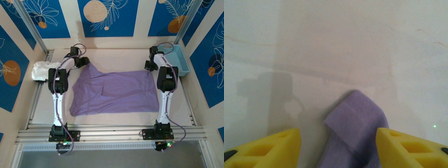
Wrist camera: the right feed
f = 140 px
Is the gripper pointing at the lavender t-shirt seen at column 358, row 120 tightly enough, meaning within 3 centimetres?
Yep.
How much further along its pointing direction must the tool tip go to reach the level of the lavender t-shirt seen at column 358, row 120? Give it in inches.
0.7 inches.
